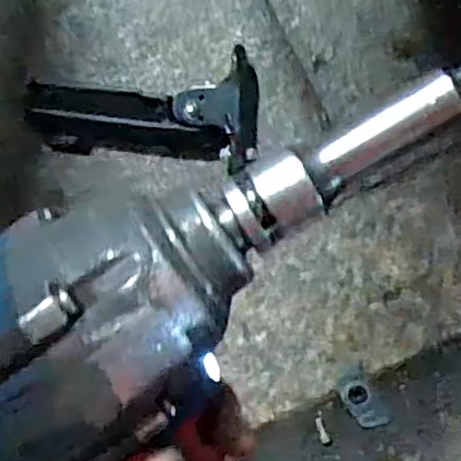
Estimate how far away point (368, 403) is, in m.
0.481
